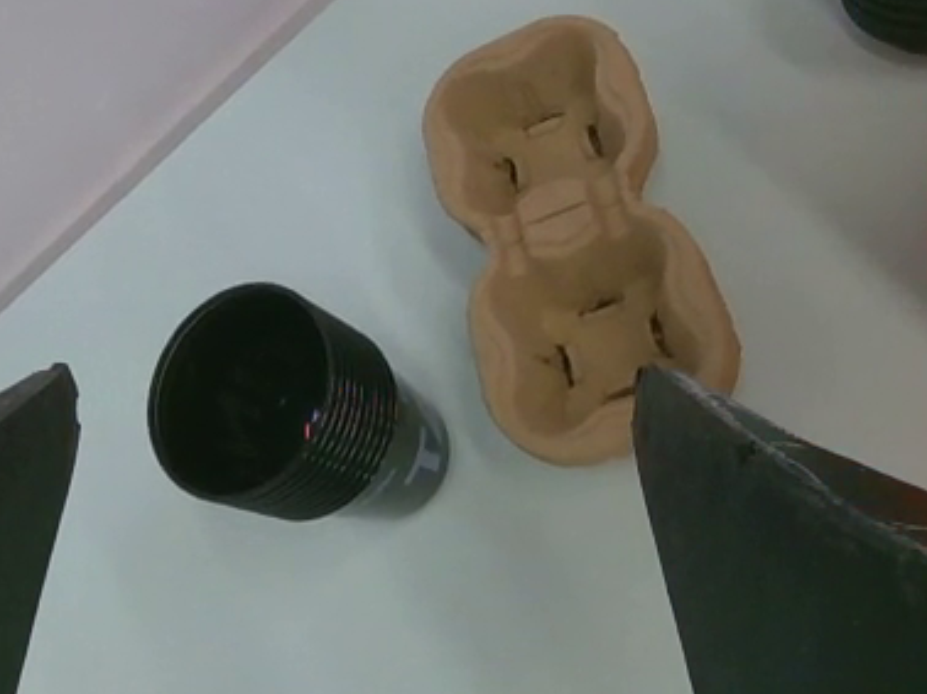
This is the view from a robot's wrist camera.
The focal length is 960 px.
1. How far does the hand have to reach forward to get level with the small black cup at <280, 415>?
Something like 6.1in.
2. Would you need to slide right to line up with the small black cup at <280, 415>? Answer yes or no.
no
